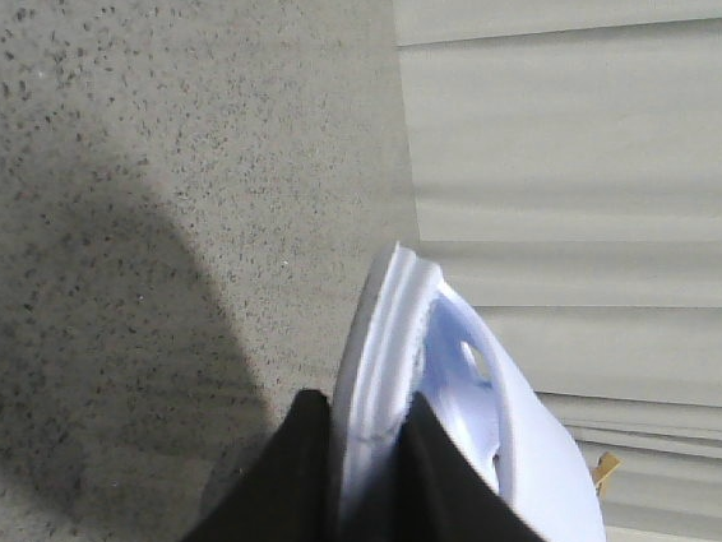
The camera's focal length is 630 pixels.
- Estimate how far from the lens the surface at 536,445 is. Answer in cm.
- Maybe 14.9cm.
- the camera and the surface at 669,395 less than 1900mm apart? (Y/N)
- Y
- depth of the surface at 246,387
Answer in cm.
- About 31.1cm from the camera.
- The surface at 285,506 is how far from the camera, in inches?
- The camera is 3.0in from the surface at 285,506.
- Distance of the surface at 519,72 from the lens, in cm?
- Somewhere near 57.1cm.
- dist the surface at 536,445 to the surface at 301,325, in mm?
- 244mm
